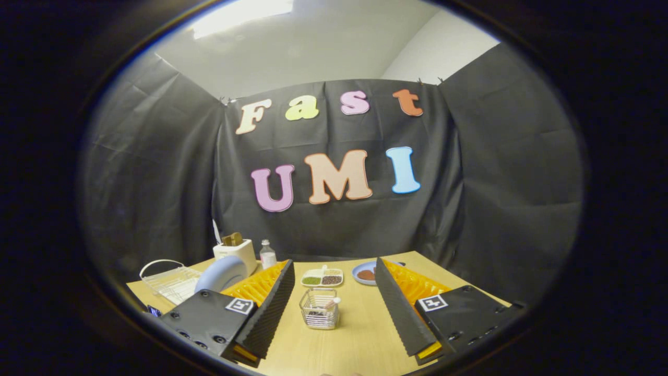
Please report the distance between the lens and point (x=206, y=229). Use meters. 0.819 meters
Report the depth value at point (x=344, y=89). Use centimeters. 103.7 centimeters
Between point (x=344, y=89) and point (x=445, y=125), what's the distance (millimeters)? 787 millimeters
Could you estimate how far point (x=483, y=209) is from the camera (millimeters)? 710 millimeters
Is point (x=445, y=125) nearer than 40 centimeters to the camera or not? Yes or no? no
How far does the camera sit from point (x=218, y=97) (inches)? 40.6 inches
